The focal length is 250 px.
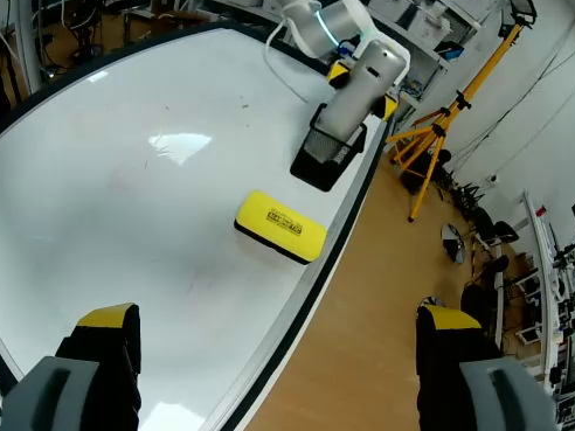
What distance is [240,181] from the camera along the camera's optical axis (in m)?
0.34

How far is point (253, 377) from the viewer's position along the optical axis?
221mm

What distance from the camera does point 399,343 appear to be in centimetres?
115.0

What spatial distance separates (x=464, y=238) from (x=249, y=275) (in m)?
2.34

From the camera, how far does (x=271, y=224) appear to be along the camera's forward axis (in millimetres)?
292

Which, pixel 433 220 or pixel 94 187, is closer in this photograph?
pixel 94 187

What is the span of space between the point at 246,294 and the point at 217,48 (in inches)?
23.40

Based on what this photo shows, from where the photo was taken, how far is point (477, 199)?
87.88 inches

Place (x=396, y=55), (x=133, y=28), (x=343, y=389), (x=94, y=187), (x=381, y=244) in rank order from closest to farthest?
(x=396, y=55) → (x=94, y=187) → (x=343, y=389) → (x=381, y=244) → (x=133, y=28)

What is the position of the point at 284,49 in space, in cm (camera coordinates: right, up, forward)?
(-0.5, 50.5, 62.9)

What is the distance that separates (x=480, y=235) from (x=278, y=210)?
6.140 feet

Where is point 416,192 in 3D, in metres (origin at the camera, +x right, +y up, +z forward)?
(1.063, 0.180, 1.823)

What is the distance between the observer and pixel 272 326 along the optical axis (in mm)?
258

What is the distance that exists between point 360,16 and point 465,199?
2.52 metres

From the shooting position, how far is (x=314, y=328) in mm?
1057

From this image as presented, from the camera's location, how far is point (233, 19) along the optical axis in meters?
1.74

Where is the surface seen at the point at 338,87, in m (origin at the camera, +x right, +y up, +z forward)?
(0.062, 0.152, 0.261)

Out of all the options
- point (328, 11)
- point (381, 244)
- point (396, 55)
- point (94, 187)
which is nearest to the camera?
point (396, 55)

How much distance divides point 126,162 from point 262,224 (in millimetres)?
210

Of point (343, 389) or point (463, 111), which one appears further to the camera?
point (463, 111)

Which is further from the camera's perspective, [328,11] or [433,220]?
[433,220]

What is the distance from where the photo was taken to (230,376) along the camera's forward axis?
0.701 feet

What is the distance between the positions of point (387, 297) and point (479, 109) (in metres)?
1.93
